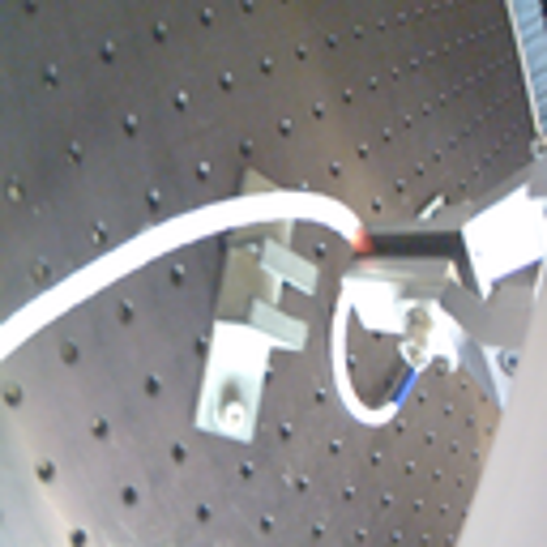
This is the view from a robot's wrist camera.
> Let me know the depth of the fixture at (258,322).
Approx. 17.5 cm.
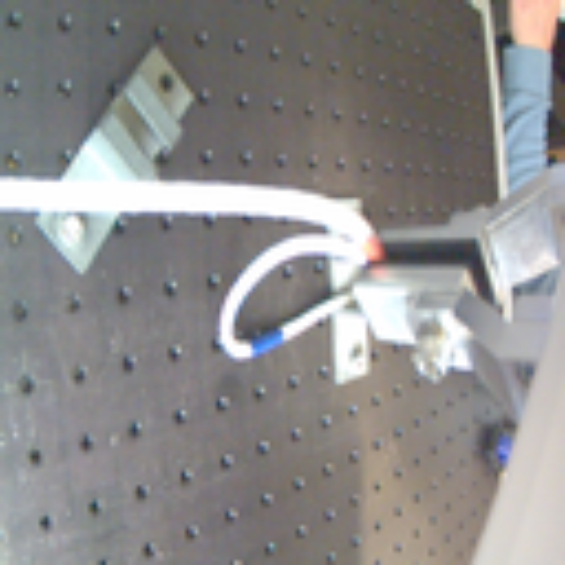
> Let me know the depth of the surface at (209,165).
Approx. 24.9 cm.
